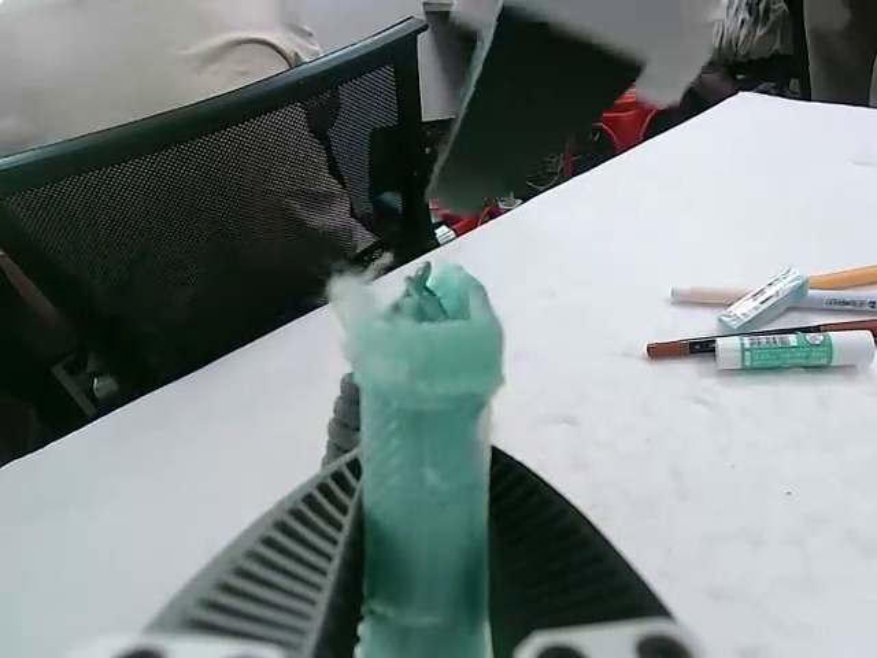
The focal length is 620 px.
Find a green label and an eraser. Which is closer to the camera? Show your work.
Green label: pixel (799, 350), depth ≈ 36.0 cm
Eraser: pixel (787, 288), depth ≈ 39.9 cm
Comparison: 36.0 < 39.9
Closer to the camera: green label
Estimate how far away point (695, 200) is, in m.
0.56
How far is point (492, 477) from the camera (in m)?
0.12
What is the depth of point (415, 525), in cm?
10.6
